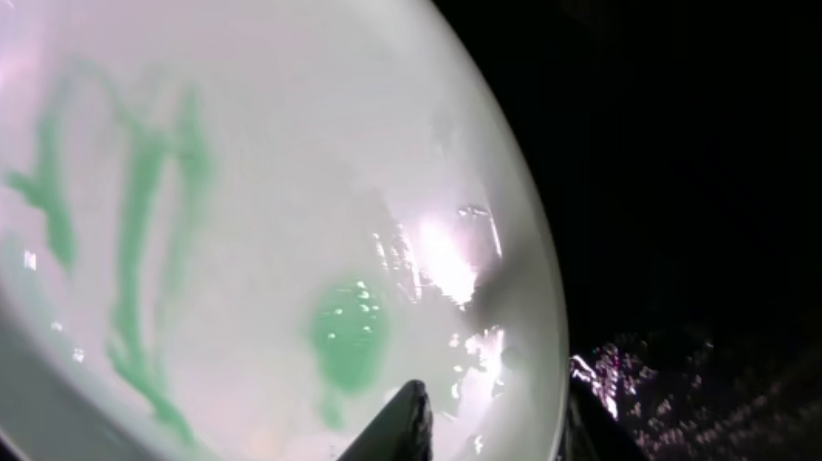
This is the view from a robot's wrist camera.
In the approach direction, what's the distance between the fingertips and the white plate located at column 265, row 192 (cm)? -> It's 3.5 cm.
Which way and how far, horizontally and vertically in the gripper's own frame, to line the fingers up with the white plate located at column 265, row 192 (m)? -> Move the gripper 0.050 m to the left and 0.033 m up.
